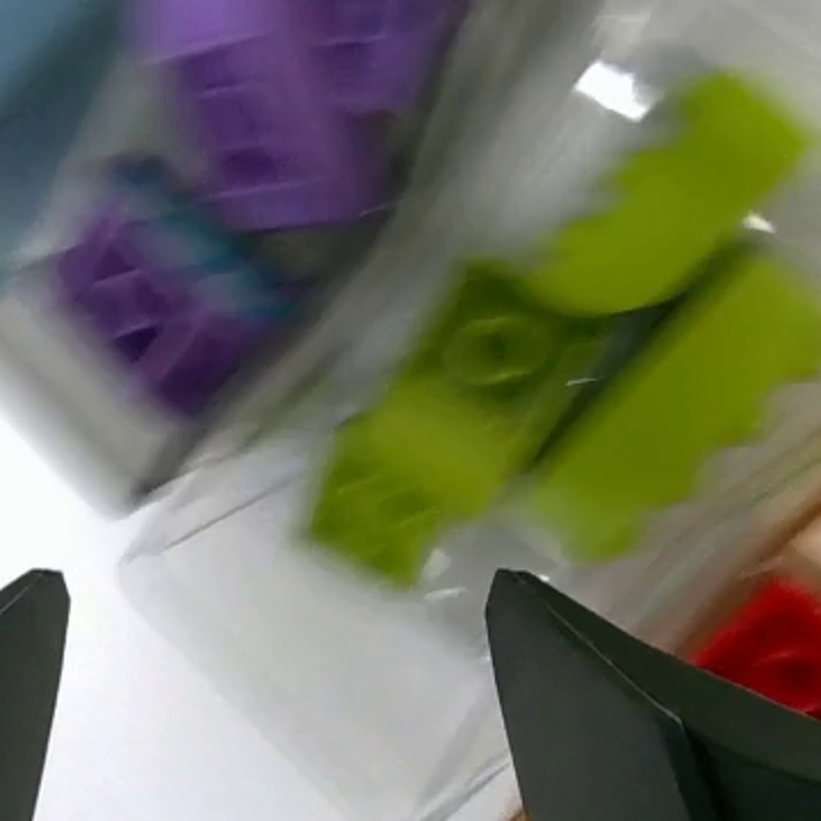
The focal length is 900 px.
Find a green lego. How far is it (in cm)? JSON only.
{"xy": [683, 194], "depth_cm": 15.1}
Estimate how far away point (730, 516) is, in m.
0.191
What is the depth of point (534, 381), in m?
0.179
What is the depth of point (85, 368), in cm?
20.0
